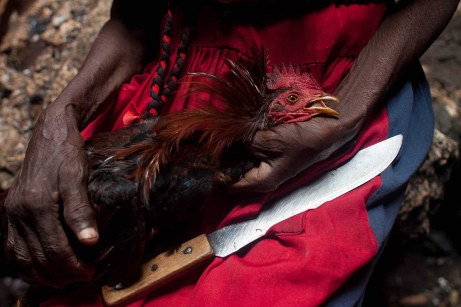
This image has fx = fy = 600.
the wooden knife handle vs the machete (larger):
machete
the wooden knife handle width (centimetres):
2.7
